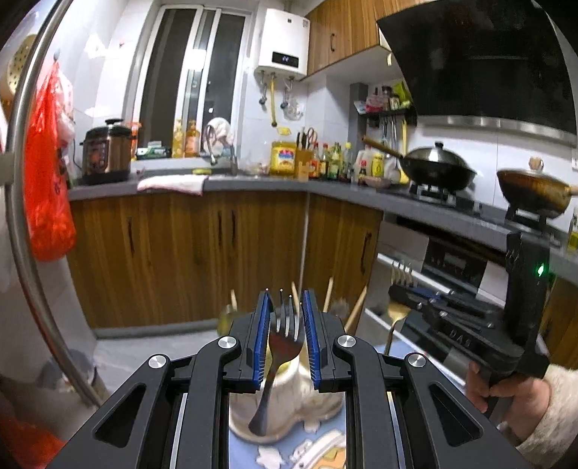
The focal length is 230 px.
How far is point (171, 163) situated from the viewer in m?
1.292

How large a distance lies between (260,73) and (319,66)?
0.408 m

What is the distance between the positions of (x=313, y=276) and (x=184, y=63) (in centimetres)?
171.9

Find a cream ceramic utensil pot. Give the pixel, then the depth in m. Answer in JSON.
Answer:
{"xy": [288, 418], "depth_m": 0.225}

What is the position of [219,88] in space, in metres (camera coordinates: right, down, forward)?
(-0.519, -1.105, 1.433)

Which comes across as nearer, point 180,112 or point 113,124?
point 113,124

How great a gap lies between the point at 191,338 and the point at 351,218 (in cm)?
99.6

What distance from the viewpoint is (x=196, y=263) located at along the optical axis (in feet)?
3.262

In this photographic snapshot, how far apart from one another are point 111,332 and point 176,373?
4.250ft

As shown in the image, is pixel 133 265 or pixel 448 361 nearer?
pixel 448 361

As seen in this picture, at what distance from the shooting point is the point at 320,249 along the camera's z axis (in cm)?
107.9

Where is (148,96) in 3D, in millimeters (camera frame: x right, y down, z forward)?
(-985, -981, 1194)

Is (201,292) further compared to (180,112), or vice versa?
(180,112)

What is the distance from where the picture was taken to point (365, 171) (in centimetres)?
135.4

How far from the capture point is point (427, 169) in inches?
28.97

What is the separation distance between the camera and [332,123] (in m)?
1.427

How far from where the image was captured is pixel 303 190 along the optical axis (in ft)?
3.627

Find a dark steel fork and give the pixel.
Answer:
(276,354)

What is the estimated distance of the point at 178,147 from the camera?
4.293 feet
